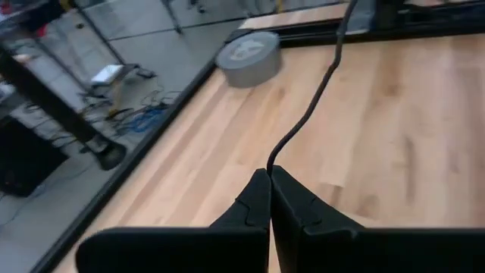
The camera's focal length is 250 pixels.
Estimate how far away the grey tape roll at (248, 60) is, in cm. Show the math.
True span ≈ 12.3 cm
Edge pixels: (224, 73), (279, 46)
Span in the image = √((279 - 224)² + (73 - 46)²) = 61 px
Depth = focal length × true span / span in the image = 250 × 12.3 / 61 = 50.4 cm
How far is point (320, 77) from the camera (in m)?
0.448
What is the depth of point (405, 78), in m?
0.377
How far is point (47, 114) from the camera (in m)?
1.459
